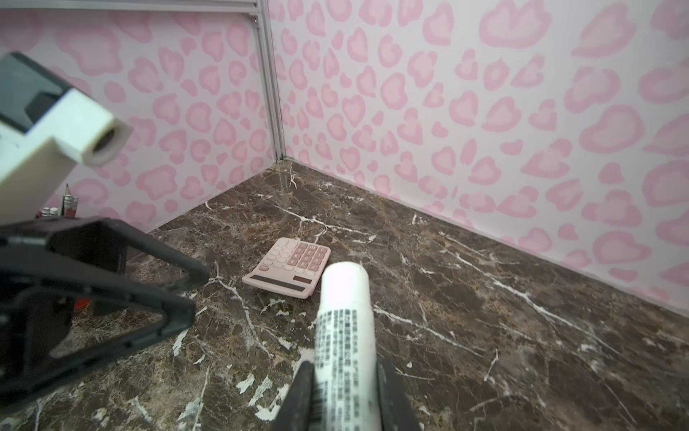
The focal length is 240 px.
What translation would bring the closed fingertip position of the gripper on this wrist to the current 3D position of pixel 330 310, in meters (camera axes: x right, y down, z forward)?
(-0.004, -0.014, 0.005)

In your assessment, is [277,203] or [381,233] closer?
[381,233]

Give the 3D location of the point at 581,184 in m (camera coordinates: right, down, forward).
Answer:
(0.443, -0.055, 0.447)

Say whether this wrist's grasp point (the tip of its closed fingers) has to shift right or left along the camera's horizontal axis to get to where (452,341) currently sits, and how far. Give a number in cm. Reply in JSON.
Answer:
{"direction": "right", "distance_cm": 17.3}

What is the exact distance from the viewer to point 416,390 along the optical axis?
326 millimetres

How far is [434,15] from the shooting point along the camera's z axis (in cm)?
45.9

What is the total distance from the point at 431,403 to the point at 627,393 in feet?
0.896

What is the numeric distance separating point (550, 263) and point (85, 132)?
27.20 inches

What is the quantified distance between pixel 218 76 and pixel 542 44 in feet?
2.296

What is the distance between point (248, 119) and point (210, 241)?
1.308 ft

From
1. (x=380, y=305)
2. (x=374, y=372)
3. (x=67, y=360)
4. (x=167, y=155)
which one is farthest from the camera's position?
(x=167, y=155)

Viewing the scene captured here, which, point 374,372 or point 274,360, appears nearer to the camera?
point 374,372

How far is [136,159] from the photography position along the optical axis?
1.811 feet

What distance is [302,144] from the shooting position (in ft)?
2.641

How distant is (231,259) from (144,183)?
0.308 meters

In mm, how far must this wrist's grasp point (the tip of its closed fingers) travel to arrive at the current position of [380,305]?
347

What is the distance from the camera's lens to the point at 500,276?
472mm

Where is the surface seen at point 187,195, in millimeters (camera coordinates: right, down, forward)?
(-432, -54, 672)

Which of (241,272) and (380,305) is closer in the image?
(380,305)

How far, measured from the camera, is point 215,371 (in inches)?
13.32

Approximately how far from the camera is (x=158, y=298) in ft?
0.418

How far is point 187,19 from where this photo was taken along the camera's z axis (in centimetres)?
53.9

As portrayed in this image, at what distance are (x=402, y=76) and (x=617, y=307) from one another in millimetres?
576

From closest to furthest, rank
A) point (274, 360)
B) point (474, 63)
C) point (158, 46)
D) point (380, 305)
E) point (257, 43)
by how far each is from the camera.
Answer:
1. point (274, 360)
2. point (380, 305)
3. point (474, 63)
4. point (158, 46)
5. point (257, 43)

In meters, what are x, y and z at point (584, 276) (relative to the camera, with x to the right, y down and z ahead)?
(0.478, 0.111, 0.476)

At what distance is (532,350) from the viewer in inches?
14.48

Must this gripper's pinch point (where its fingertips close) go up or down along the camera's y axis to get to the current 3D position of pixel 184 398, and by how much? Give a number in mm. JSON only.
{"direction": "down", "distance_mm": 172}
